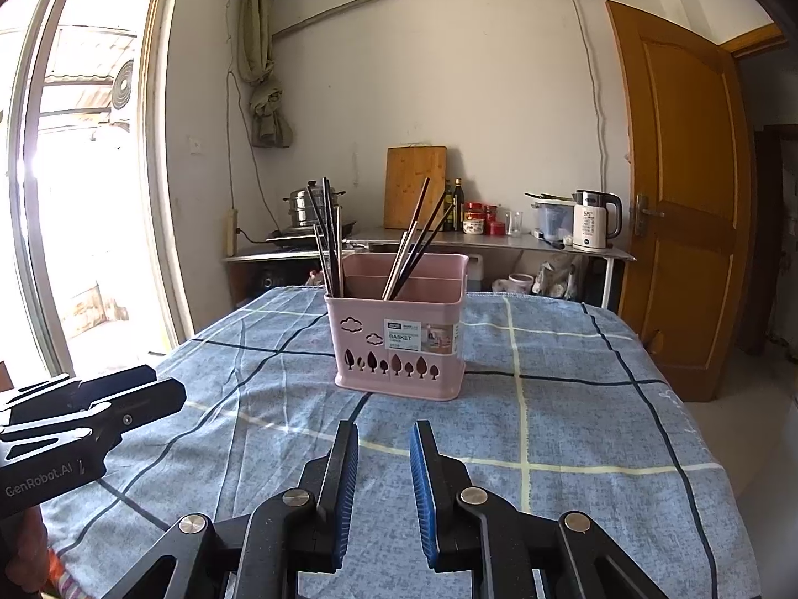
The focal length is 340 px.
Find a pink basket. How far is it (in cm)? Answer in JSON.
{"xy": [400, 348], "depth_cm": 35.3}
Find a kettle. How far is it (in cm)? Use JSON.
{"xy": [590, 211], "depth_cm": 102.1}
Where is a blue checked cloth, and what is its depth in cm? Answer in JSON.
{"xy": [563, 418], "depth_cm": 29.9}
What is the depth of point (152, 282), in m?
1.29
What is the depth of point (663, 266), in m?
1.06
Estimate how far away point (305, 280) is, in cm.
160.0
